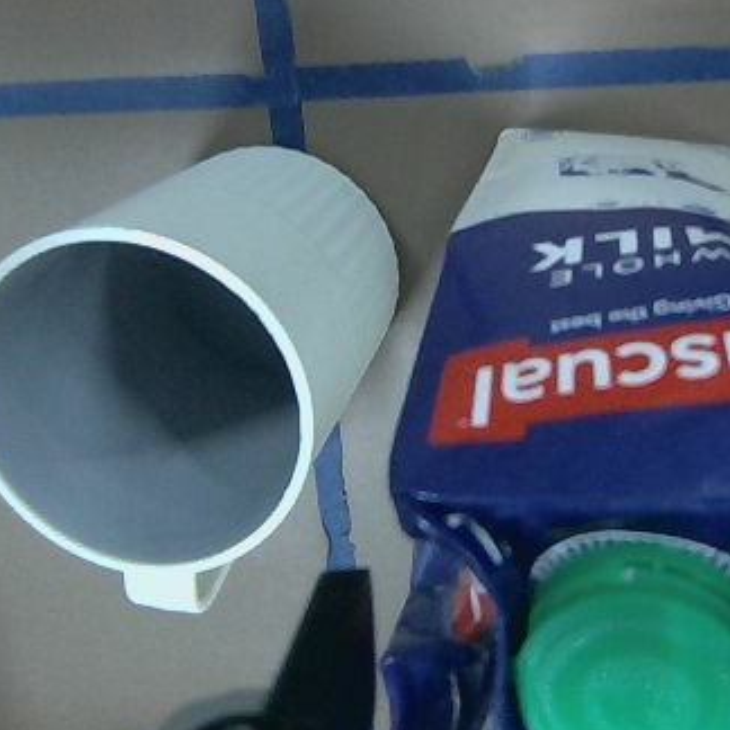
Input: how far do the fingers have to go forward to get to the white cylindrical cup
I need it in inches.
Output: Still 6 inches.
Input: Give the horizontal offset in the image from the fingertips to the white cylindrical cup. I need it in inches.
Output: Something like 5 inches left.
